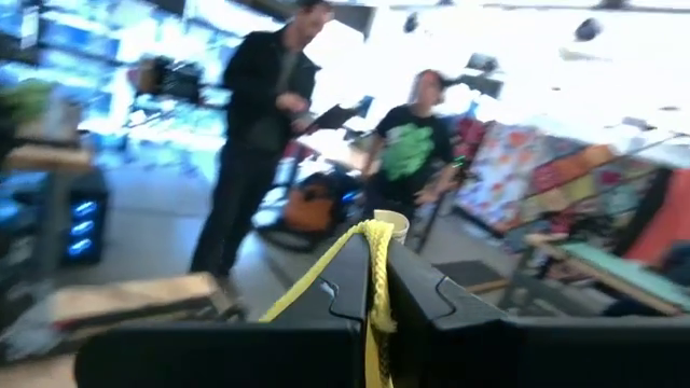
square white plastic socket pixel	Not in the image
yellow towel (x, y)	x=375, y=253
